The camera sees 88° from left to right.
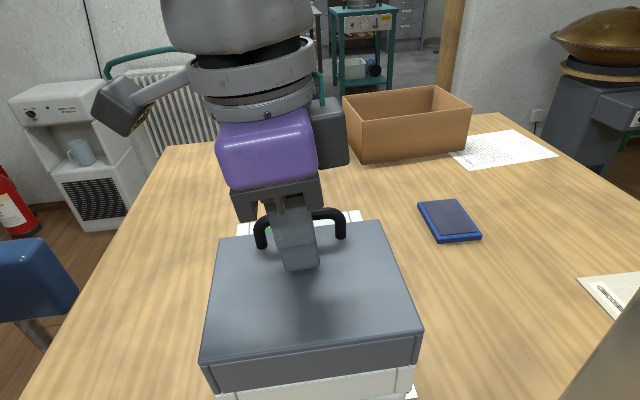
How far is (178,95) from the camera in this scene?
1809 millimetres

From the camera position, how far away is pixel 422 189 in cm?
63.6

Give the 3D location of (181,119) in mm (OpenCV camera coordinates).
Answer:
(-786, -457, 1902)

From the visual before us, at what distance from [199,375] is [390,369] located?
227 millimetres

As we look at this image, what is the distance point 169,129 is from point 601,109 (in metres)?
2.225

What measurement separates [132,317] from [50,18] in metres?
1.908

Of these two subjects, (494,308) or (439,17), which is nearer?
(494,308)

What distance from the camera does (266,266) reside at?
10.82 inches

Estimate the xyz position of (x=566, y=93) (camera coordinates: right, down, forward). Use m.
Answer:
(1.317, -0.569, 1.792)

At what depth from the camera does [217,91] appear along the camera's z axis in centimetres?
16.1

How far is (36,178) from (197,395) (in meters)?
2.402

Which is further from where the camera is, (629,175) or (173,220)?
(629,175)

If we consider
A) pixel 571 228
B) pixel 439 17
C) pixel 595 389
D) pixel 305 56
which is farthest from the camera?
pixel 439 17

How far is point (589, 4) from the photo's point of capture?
1.892 metres

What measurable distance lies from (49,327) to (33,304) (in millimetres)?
1124

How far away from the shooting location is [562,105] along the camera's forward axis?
1827mm

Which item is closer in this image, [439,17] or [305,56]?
[305,56]

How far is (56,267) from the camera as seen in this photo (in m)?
0.626

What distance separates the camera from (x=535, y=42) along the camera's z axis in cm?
197.6

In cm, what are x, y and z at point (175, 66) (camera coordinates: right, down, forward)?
(-77.5, -71.6, 179.7)

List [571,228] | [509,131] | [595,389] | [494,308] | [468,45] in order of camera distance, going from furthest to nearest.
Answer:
1. [468,45]
2. [509,131]
3. [571,228]
4. [494,308]
5. [595,389]

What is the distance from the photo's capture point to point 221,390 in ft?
0.778

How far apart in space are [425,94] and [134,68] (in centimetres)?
164.2
